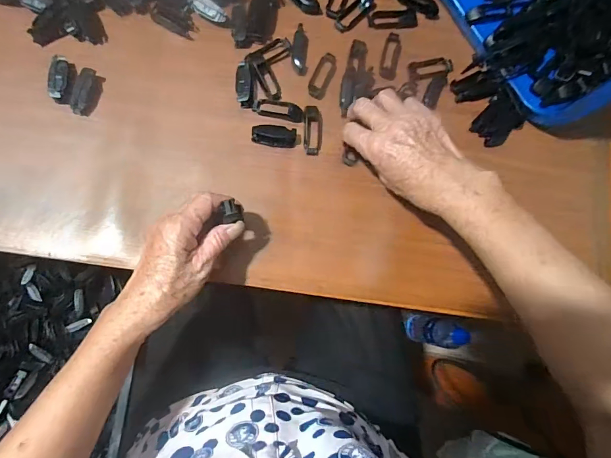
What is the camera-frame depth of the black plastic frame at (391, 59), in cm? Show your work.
Edges: (395, 33), (385, 79)
Real span across the line of sight ≈ 5.6 cm
Span in the image = √((395 - 385)² + (79 - 33)²) = 47 px
Focal length ≈ 390 px
Depth = focal length × real span / span in the image = 390 × 5.6 / 47 = 46.5 cm
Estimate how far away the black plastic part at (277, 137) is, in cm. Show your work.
Edges: (251, 134), (297, 138)
Real span across the line of sight ≈ 5.0 cm
Span in the image = √((297 - 251)² + (138 - 134)²) = 46 px
Depth = focal length × real span / span in the image = 390 × 5.0 / 46 = 42.4 cm
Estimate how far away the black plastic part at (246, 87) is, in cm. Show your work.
Edges: (245, 61), (245, 108)
Real span across the line of sight ≈ 5.2 cm
Span in the image = 108 - 61 = 47 px
Depth = focal length × real span / span in the image = 390 × 5.2 / 47 = 43.1 cm
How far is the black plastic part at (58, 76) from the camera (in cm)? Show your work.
Edges: (62, 56), (54, 100)
Real span across the line of sight ≈ 4.8 cm
Span in the image = √((62 - 54)² + (100 - 56)²) = 45 px
Depth = focal length × real span / span in the image = 390 × 4.8 / 45 = 41.6 cm
